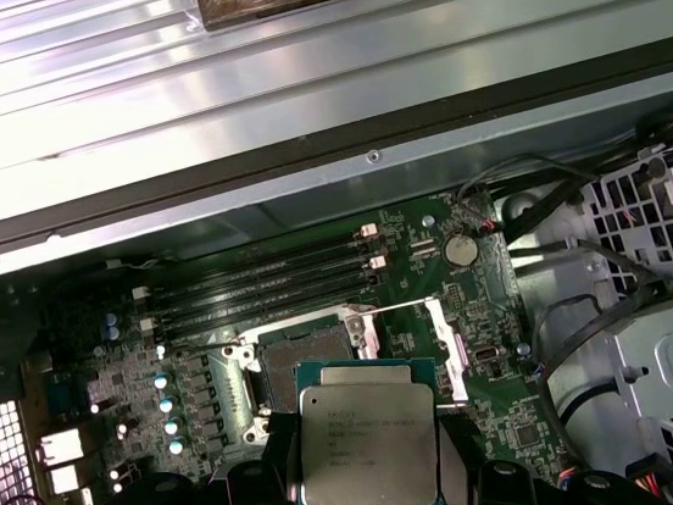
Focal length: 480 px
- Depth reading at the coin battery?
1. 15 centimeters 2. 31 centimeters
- 2
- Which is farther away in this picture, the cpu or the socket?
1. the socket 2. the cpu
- 1
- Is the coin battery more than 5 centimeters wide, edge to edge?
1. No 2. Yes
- 1
